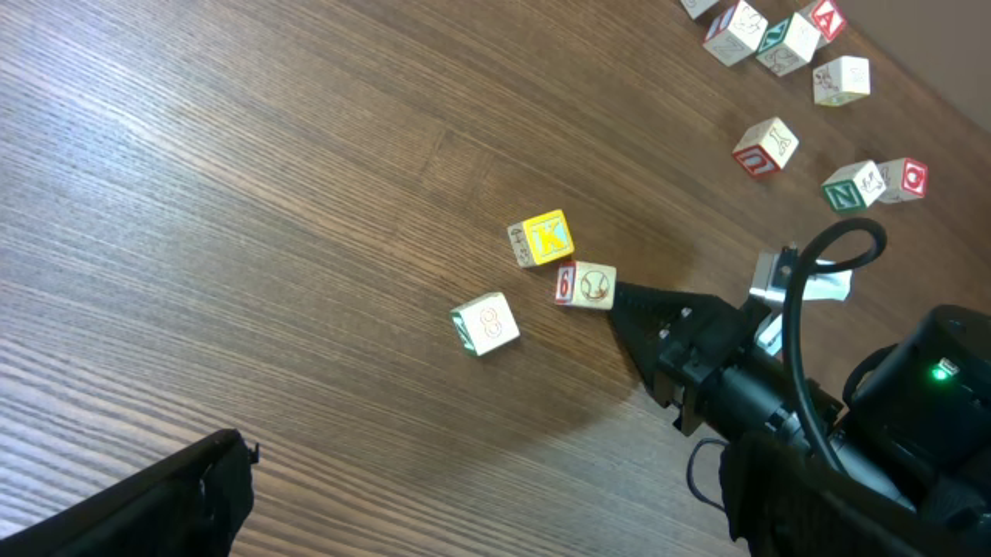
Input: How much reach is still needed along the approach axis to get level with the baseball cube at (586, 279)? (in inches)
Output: Roughly 9in
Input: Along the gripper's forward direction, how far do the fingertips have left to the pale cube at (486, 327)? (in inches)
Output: Roughly 8in
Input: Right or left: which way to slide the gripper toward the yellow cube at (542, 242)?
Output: Right
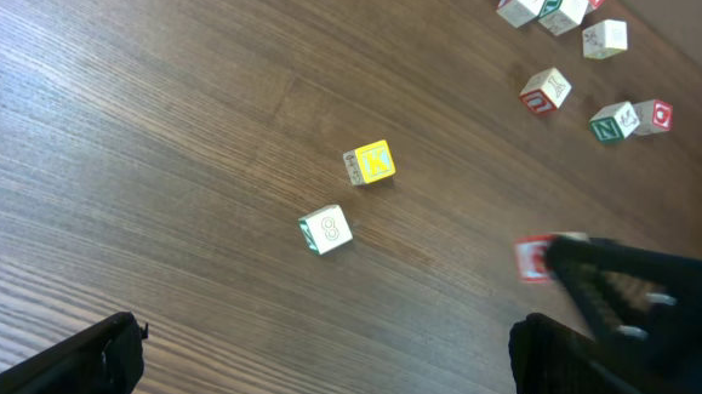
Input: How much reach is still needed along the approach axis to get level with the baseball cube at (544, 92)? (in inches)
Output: Roughly 12in
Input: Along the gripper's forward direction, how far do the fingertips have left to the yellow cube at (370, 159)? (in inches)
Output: Roughly 9in
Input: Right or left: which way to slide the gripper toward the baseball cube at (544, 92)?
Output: Right
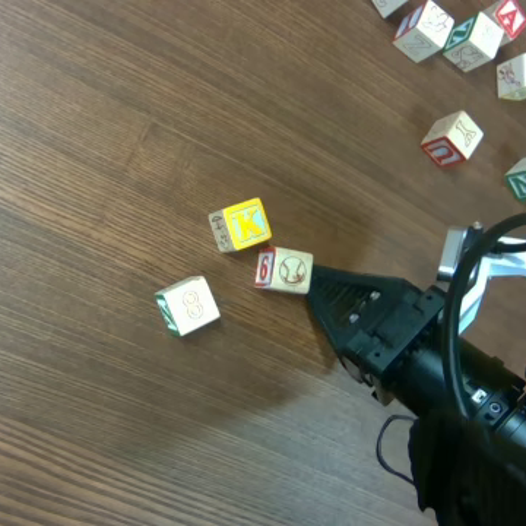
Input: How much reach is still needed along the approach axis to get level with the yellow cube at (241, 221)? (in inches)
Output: Roughly 9in
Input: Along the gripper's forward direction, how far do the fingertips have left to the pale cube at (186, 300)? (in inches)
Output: Roughly 8in
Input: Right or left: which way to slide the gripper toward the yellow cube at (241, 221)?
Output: Right
